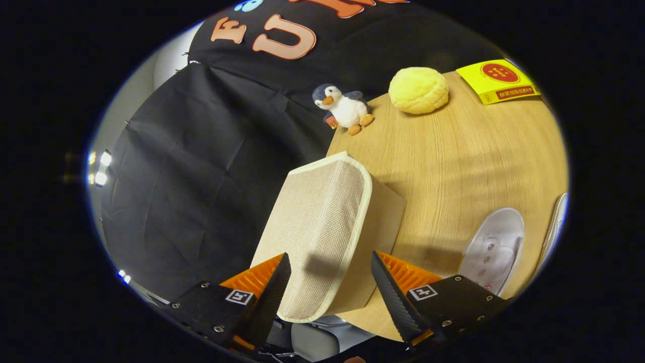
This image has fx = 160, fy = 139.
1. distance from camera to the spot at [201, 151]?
0.651 m
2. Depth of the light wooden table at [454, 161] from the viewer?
0.254 m
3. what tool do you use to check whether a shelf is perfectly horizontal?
a spirit level
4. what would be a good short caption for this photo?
robot gripper over a table of odds and ends
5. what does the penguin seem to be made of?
soft plush fabric
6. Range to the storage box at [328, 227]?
0.177 m
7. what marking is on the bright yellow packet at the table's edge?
it has a round red emblem on it.
